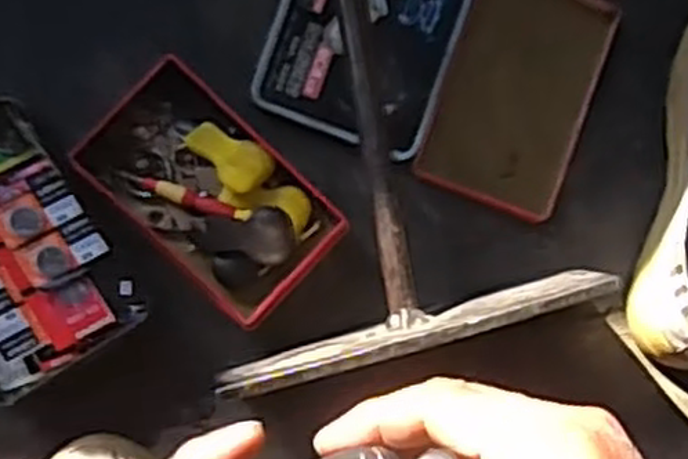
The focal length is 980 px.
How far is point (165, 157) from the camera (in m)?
0.638
